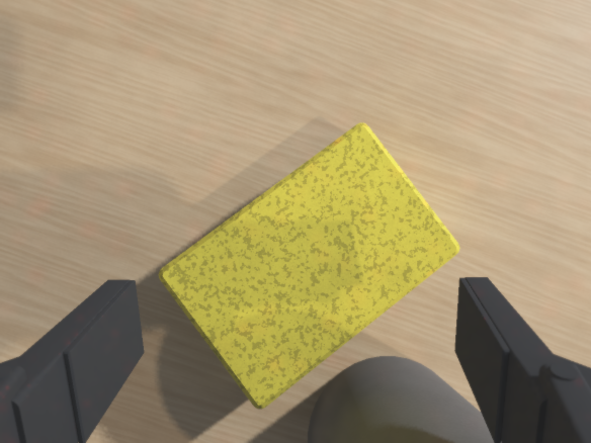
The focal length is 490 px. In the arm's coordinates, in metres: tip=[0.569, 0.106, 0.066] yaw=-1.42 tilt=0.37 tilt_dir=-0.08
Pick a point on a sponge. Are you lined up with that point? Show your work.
Sponge: pixel (309, 264)
Where the gripper would land: (295, 297)
Gap right in the picture ≈ 0.006 m
Gap up in the picture ≈ 0.012 m
Picture right, in the arm's axes = (cos(yaw), sin(yaw)) = (cos(-1.42), sin(-1.42)) = (0.150, -0.989)
Picture up, in the arm's axes = (-sin(yaw), cos(yaw)) = (0.989, 0.150)
Move = gap right × picture right + gap up × picture up = 0.006 × (0.150, -0.989) + 0.012 × (0.989, 0.150) = (0.013, -0.004) m
Goal = tip + move = (0.569, 0.106) + (0.013, -0.004) = (0.582, 0.102) m
Length of the move = √(0.013² + (-0.004)²) = 0.014 m
Lined up (within 0.02 m)? 0.014 < 0.02, so yes
